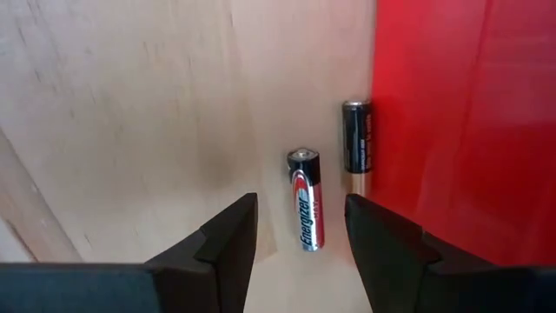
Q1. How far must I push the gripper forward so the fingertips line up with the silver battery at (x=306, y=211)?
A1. around 2.3 cm

